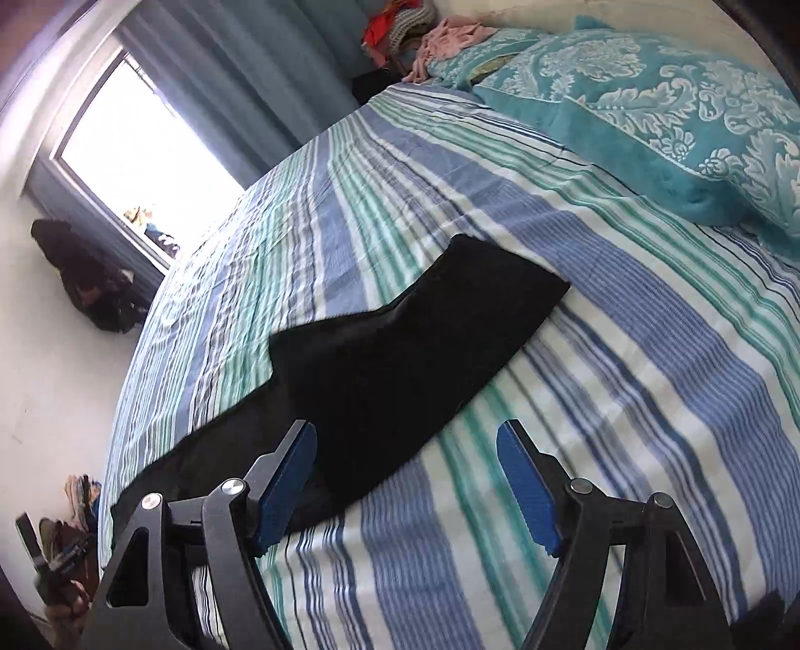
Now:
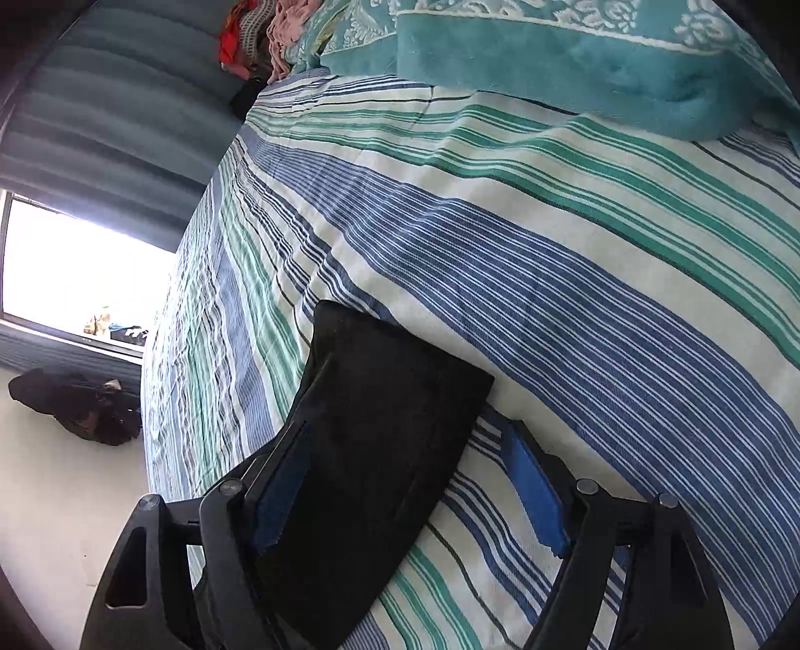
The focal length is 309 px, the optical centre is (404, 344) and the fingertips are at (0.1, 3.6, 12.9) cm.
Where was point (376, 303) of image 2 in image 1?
[503, 246]
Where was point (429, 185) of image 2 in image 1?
[551, 201]
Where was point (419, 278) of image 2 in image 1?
[534, 241]
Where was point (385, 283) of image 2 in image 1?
[510, 238]
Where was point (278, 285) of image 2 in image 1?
[406, 222]
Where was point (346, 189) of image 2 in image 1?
[484, 184]
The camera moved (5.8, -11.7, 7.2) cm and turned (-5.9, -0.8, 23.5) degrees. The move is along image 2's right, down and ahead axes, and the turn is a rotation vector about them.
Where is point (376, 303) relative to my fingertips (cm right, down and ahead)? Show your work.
In image 1: (503, 246)
Lens distortion: too large to triangulate
Depth by eye ~ 17.3 cm
Right of the camera = (x - centre x) * depth / focal length = (376 - 404) * 17.3 / 309 = -1.6 cm
Down from the camera = (y - centre y) * depth / focal length = (303 - 344) * 17.3 / 309 = -2.3 cm
Offset = (right, down, depth) - fingertips = (-1.6, -2.3, 17.3) - (0.1, 3.6, 12.9) = (-1.7, -5.9, 4.4) cm
Would closing now pinch that exact spot? no
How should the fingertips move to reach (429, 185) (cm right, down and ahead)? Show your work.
In image 1: (551, 201)
Lens distortion: too large to triangulate
Depth by eye ~ 16.1 cm
Right of the camera ~ 1.4 cm
Down from the camera ~ -9.1 cm
Offset = (right, down, depth) - fingertips = (1.4, -9.1, 16.1) - (0.1, 3.6, 12.9) = (1.3, -12.7, 3.2) cm
Would closing now pinch that exact spot? no
